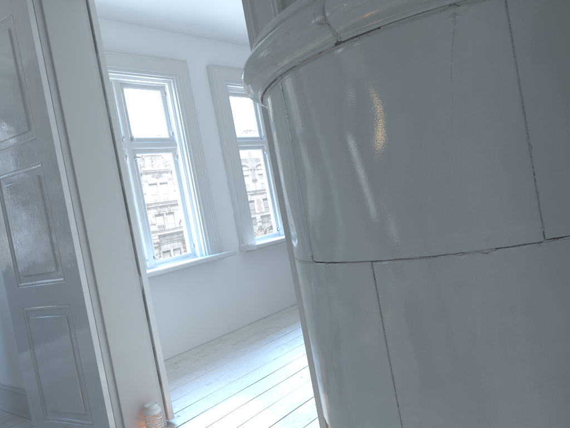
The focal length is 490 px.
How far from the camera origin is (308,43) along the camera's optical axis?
71cm

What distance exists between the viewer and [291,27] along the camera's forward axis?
2.33 ft

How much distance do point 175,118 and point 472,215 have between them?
4070 millimetres

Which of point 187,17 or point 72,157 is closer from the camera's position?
point 72,157

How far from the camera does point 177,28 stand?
4452mm

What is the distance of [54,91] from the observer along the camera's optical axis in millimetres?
2428

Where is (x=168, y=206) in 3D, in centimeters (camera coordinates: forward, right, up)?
(434, -102, 15)

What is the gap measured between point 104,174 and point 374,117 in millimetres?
2159

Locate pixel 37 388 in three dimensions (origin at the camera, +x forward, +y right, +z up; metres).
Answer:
(2.70, -1.35, -0.90)

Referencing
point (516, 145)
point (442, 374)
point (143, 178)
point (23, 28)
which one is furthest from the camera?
point (143, 178)

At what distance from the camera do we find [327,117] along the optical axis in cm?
74

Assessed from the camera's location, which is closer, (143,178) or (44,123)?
(44,123)

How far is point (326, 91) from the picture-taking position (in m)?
0.73

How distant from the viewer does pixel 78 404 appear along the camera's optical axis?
2.52m

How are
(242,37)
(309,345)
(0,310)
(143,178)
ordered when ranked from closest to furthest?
(309,345) < (0,310) < (143,178) < (242,37)

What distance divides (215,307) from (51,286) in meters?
2.11

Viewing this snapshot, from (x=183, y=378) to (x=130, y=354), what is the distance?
99 cm

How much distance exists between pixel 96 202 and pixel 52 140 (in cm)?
36

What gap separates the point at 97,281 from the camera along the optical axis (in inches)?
96.9

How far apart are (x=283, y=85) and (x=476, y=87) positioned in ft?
1.04

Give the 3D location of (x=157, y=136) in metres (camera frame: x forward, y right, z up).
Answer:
(4.34, -1.12, 0.76)

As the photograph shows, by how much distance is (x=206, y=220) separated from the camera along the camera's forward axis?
4464 millimetres

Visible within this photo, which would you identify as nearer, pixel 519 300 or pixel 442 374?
pixel 519 300
